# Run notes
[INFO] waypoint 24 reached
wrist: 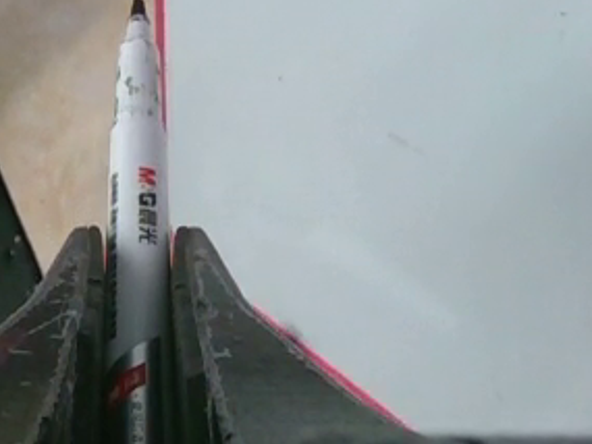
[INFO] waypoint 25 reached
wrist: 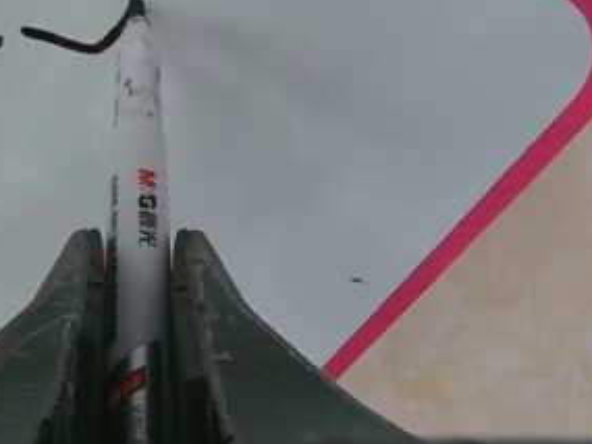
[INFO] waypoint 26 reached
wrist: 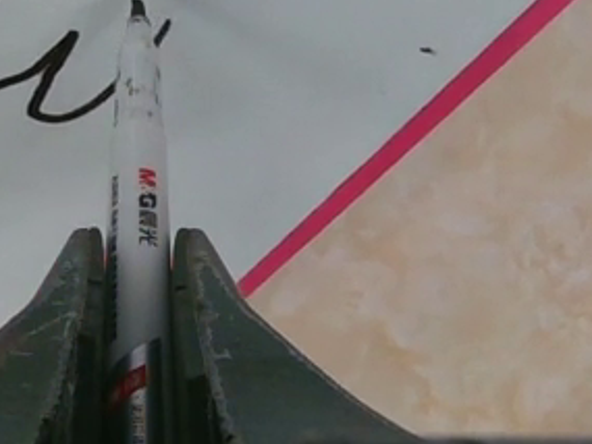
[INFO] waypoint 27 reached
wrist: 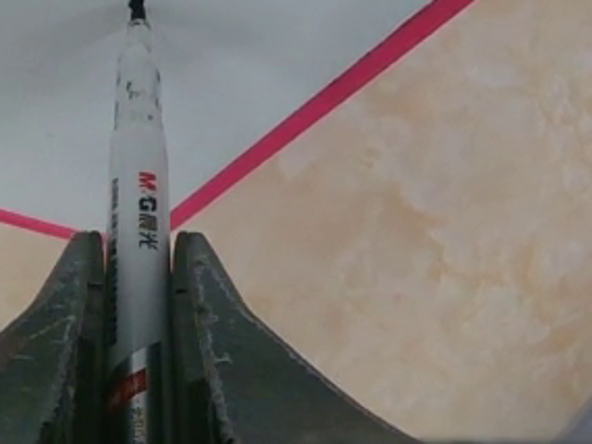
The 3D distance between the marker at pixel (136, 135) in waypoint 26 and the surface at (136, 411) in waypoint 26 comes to 6 cm.
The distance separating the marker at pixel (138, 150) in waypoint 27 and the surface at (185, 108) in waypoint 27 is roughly 6 cm.
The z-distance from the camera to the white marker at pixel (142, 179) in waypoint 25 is 14 cm.
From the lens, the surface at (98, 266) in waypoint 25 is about 11 cm away.
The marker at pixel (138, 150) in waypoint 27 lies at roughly 15 cm from the camera.
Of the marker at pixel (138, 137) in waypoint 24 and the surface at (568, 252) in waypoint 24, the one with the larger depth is the surface at (568, 252) in waypoint 24.
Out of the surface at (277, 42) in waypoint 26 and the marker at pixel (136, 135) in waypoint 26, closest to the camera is the marker at pixel (136, 135) in waypoint 26.
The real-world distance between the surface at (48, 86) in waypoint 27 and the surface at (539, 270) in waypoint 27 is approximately 26 cm.
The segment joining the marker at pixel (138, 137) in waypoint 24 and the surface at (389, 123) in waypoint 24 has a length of 22 cm.
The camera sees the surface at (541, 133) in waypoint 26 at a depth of 41 cm.
